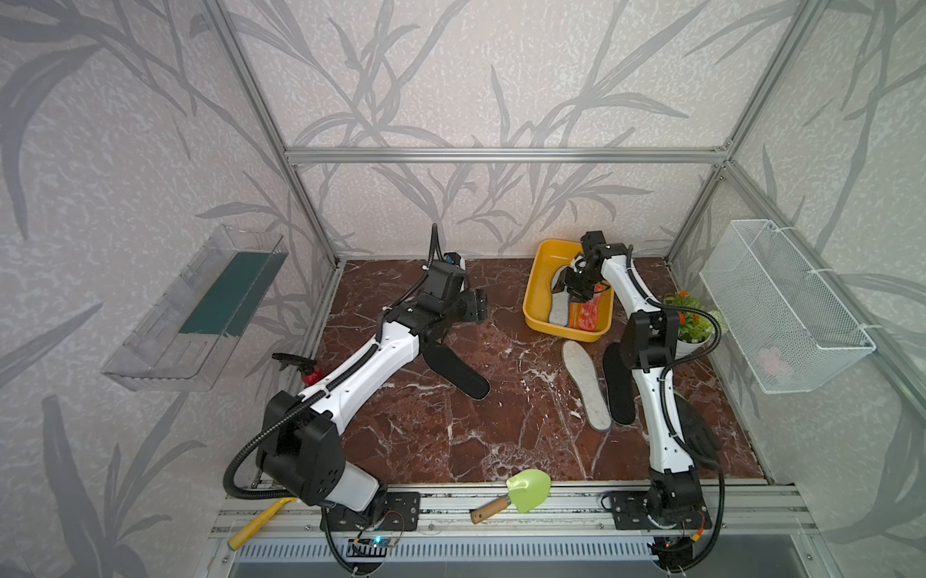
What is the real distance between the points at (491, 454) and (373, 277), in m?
0.68
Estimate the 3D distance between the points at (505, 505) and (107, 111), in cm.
97.2
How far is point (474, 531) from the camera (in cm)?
72.5
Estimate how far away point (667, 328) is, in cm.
69.4
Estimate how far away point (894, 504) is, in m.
0.59
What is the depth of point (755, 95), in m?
0.84
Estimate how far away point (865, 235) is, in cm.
64.1
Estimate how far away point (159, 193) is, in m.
0.62
